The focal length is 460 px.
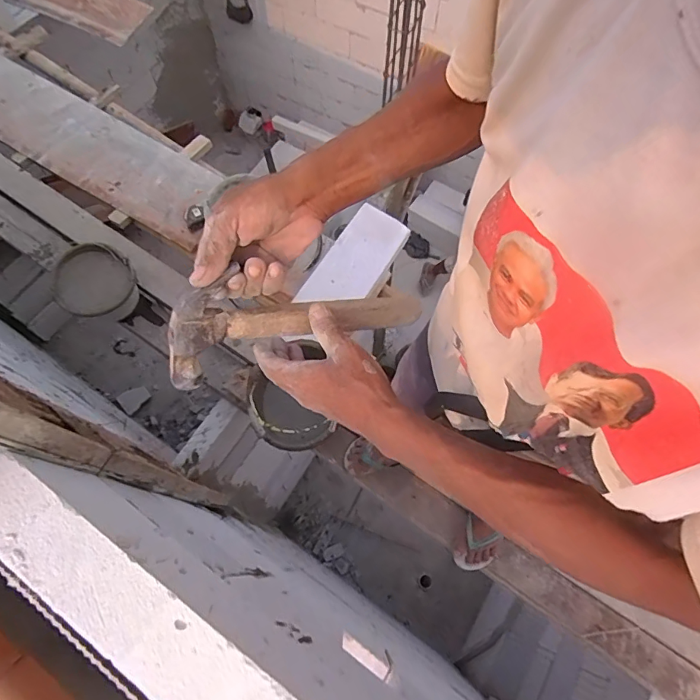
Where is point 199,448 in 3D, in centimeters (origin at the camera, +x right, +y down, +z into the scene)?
(-48.8, 31.7, 150.6)

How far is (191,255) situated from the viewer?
1625 mm

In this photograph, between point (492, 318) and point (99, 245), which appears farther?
point (99, 245)

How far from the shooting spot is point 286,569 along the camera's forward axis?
1.273m

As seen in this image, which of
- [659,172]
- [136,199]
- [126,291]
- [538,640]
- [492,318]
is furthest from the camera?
[538,640]

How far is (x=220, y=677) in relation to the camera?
16.18 inches

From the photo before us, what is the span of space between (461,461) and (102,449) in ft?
1.761

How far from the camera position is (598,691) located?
4.611ft

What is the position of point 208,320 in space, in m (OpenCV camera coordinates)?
(-0.130, -0.028, 0.428)

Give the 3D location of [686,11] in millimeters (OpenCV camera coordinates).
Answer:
(114, -115, 155)

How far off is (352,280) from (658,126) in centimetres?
138.2

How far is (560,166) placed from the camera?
0.215 meters

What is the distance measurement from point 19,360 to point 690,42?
1711 mm

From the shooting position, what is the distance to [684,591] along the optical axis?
288 mm

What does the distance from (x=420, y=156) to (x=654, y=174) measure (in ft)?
0.944

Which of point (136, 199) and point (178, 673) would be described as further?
point (136, 199)

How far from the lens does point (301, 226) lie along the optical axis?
0.423 m

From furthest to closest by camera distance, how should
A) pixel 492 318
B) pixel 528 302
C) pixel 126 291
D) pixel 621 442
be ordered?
pixel 126 291 > pixel 492 318 > pixel 528 302 > pixel 621 442

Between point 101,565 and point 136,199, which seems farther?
point 136,199

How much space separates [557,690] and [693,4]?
6.673 feet

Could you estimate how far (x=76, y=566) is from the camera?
448 millimetres

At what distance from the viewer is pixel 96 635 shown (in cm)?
43.0

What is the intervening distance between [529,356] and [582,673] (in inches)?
69.70
